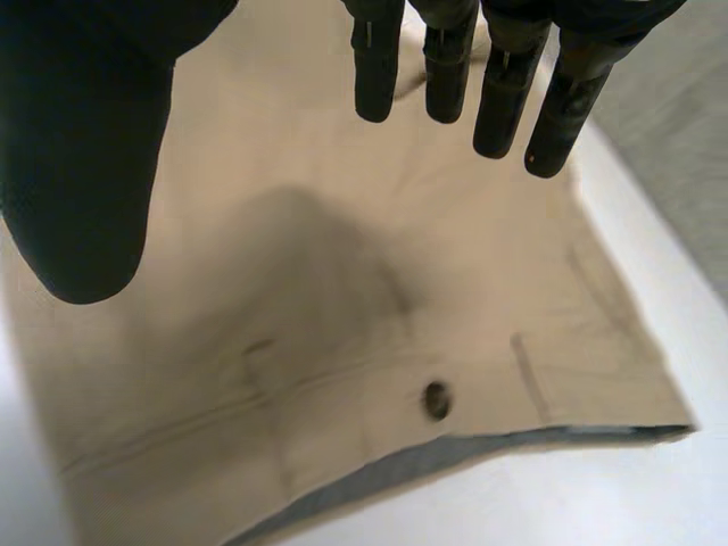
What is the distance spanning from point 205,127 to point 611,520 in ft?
1.050

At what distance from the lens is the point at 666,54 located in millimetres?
622

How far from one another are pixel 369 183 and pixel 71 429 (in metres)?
0.198

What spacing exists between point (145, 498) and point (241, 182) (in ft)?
0.465

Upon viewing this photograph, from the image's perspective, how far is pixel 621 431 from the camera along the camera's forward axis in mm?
303

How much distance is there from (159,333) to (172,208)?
5.8 cm

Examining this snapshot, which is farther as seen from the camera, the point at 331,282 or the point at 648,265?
the point at 648,265

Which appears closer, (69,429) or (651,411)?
(69,429)

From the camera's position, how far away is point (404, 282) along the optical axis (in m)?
0.248

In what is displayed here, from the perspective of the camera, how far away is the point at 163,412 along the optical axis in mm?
152

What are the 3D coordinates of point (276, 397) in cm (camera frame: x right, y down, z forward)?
(-3.2, 5.0, 17.4)

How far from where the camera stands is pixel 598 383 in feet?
0.918

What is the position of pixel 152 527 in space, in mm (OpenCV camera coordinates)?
(-63, 79, 135)

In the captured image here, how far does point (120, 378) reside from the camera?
0.503ft

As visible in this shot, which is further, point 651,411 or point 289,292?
point 651,411

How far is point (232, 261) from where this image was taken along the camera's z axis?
0.197 metres

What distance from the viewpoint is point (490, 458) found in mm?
237

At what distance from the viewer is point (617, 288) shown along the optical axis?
37.9 centimetres

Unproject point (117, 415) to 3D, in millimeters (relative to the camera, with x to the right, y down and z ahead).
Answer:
(-80, 49, 147)

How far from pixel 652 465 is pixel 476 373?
0.589 ft

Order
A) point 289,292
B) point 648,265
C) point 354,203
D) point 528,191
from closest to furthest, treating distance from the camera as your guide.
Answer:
point 289,292
point 354,203
point 528,191
point 648,265

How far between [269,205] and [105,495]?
0.138 m

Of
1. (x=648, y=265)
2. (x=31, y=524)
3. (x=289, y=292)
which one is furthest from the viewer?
(x=648, y=265)
